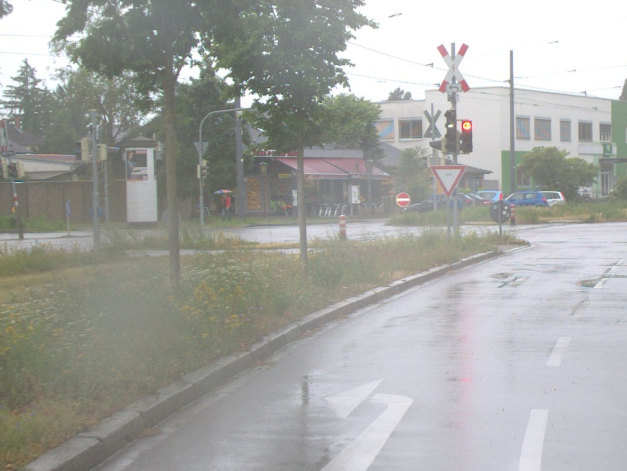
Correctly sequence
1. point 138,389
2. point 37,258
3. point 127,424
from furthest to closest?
point 37,258 > point 138,389 > point 127,424

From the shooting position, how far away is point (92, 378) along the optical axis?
1109 cm

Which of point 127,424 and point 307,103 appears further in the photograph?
point 307,103

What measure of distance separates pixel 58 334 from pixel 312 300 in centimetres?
702

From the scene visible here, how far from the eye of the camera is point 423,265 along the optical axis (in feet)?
95.0

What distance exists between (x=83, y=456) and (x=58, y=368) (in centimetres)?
198

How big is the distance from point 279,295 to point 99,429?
29.2 feet

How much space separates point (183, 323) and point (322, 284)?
596 centimetres

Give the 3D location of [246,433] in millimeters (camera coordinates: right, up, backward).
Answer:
(-423, -1246, -10415)

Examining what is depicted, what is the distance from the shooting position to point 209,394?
39.6 ft

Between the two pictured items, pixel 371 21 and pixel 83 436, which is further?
pixel 371 21

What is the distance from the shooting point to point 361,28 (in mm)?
23988

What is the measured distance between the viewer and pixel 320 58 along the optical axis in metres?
23.5

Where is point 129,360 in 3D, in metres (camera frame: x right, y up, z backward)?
(-1.29, -0.87, -11.55)

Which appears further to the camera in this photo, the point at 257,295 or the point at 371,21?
the point at 371,21

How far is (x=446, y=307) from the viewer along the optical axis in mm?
37036

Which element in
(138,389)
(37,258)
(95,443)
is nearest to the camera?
(95,443)

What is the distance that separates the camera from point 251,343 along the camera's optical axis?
1457 cm

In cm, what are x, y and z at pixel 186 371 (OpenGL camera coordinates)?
(-95, -101, -1229)

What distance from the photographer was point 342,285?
2218 cm

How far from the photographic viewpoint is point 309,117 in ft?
78.8

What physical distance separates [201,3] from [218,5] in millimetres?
195

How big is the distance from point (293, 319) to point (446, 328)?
771 inches
